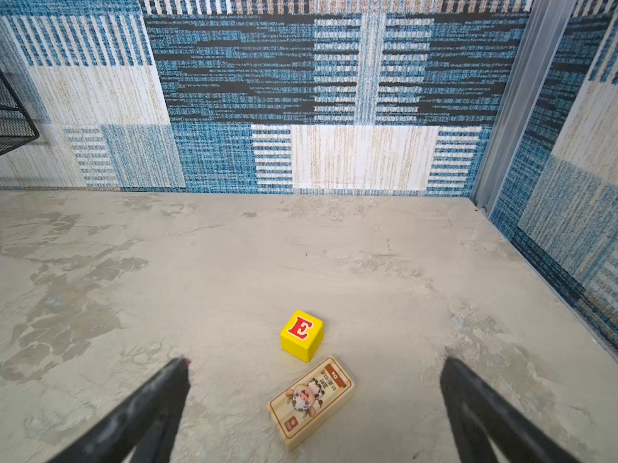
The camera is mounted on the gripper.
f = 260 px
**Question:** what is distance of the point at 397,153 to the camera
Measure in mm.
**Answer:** Approximately 463 millimetres.

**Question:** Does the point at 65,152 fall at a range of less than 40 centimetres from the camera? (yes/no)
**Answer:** No

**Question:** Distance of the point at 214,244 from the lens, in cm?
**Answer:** Looks like 35.5 centimetres.

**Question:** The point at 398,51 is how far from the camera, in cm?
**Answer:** 38.5 centimetres from the camera.

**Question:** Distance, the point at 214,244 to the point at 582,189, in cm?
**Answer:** About 46.3 centimetres, straight-line.

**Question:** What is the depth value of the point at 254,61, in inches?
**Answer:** The depth is 16.0 inches.

